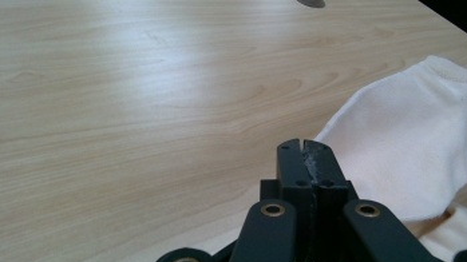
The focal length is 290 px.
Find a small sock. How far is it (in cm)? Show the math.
Position in the image: (418, 134)
Endpoints: (387, 77), (465, 183)
Span in pixels = sqrt((465 - 387)**2 + (183 - 77)**2) = 132 px
Real span ~ 8.0 cm
Depth = focal length * real span / span in pixels = 290 * 8.0 / 132 = 17.6 cm
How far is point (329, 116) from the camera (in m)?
0.264
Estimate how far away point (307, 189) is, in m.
0.083
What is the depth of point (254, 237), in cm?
6.5
